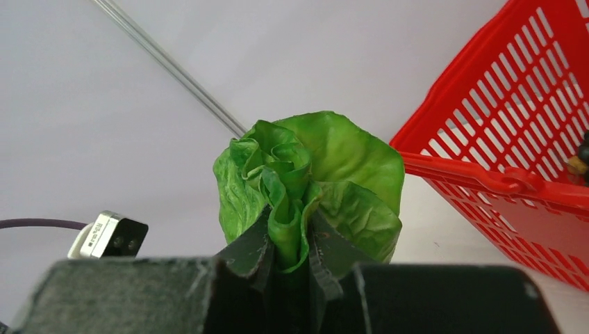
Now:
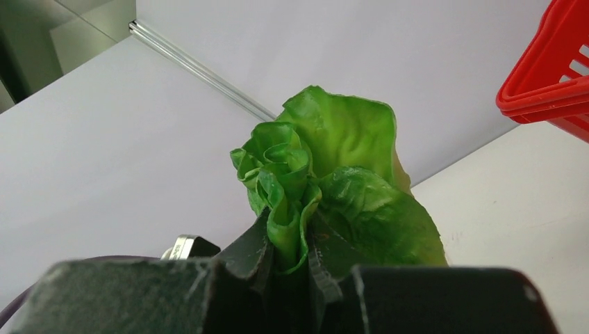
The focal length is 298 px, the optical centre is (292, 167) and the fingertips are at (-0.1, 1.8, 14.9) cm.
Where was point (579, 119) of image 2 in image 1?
[439, 183]
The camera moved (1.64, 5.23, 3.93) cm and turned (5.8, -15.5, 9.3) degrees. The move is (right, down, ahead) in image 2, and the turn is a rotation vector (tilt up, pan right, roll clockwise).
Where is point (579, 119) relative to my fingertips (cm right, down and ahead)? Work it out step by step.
Match in image 1: (439, 183)
Lens distortion: small
Without the rotation = (439, 183) rotated by (-5.8, 15.5, -9.3) degrees = (563, 183)
Shift in y = 183 - 119 = 64 px
Pixels from centre = 183 - 167 = 16 px
Depth = (focal length * move down - pixels from centre * move ahead) / shift = (298 * 5.23 - 16 * 3.93) / 64 = (1558.54 - 62.88) / 64 = 1495.66 / 64 = 23.4 cm
Right of the camera: about 23.1 cm
Down from the camera: about -3.8 cm
From the fingertips = (right, down, depth) - fingertips = (23.1, -3.8, 23.4) - (-0.1, 1.8, 14.9) = (23.2, -5.6, 8.5) cm
Would the fingertips close on that exact spot? no
